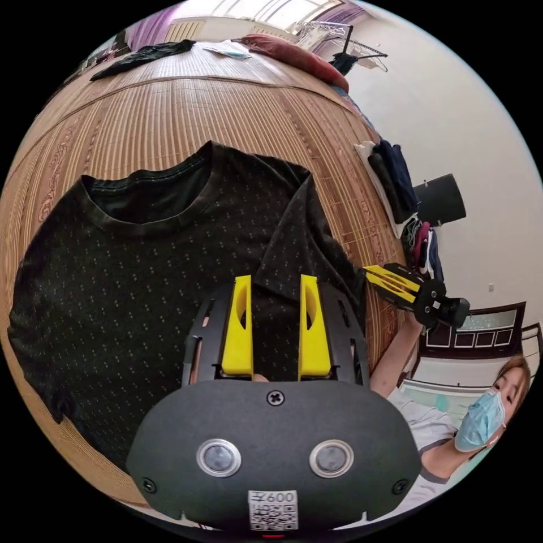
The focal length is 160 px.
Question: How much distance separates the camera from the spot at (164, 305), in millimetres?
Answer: 161 millimetres from the camera.

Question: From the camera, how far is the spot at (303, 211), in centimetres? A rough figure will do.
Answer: Close to 25 centimetres.

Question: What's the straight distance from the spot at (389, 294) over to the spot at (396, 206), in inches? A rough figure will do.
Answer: Straight line: 11 inches.

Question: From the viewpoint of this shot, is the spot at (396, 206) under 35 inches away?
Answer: yes

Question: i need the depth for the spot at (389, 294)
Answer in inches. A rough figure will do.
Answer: 11 inches.

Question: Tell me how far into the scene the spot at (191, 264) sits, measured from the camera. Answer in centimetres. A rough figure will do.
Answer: Estimated at 18 centimetres.

